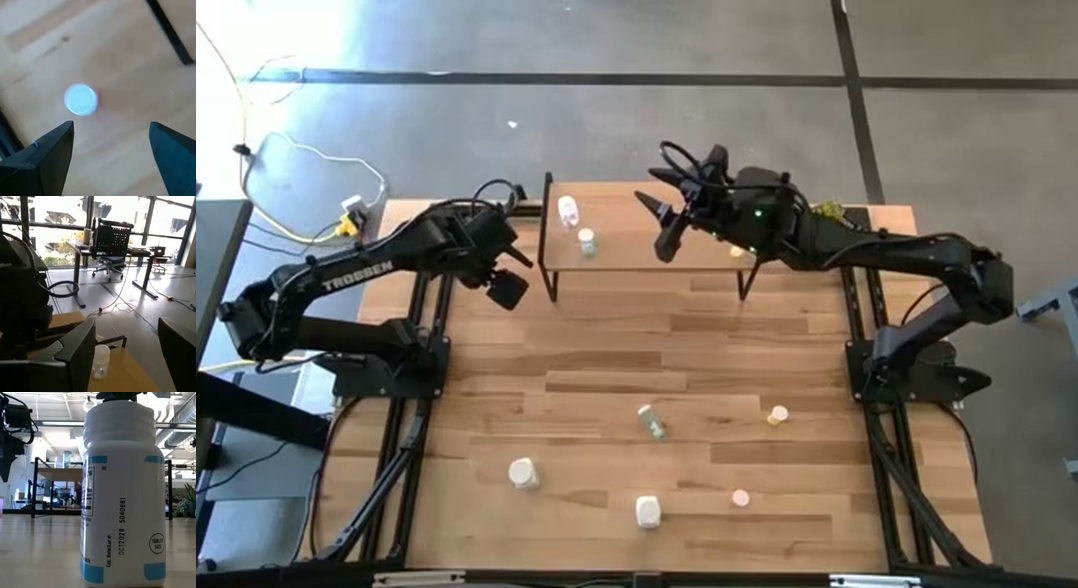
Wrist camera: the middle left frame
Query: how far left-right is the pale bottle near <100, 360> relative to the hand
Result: left: 3.4 cm
